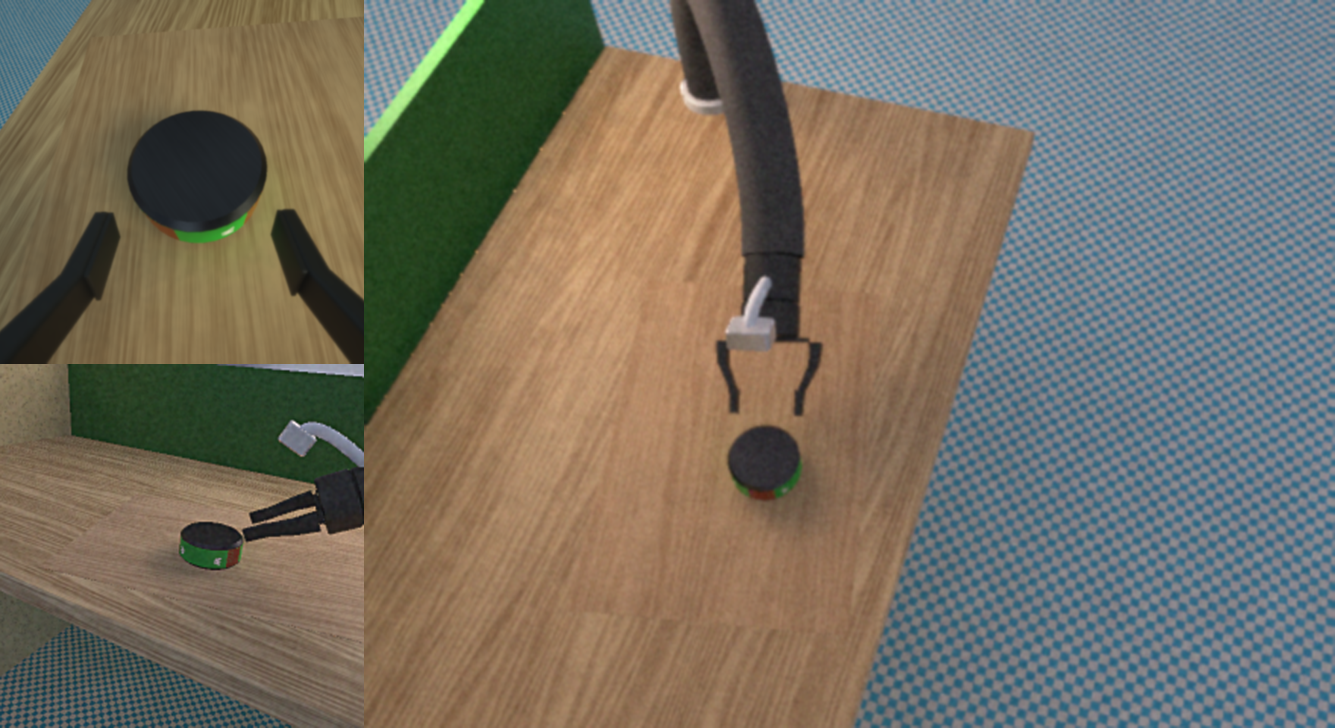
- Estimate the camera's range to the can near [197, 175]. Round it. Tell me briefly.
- Approximately 14cm.
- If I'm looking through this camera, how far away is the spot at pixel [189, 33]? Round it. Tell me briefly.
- Roughly 26cm from the viewpoint.
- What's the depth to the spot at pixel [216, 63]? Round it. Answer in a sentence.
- That's 23cm.
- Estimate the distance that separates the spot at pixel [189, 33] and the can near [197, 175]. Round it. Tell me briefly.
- Approximately 20cm.
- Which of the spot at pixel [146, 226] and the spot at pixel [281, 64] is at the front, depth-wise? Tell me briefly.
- The spot at pixel [146, 226].
